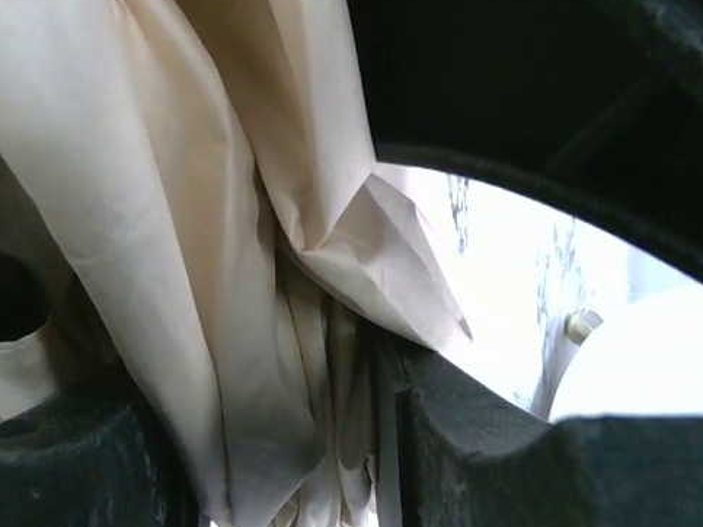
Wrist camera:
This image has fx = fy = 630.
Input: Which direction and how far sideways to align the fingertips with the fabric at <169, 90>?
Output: Left by 0.015 m
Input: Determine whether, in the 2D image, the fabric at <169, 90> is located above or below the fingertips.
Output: Above
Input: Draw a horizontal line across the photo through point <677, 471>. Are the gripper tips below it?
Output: No
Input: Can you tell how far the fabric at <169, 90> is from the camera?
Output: 0.085 m
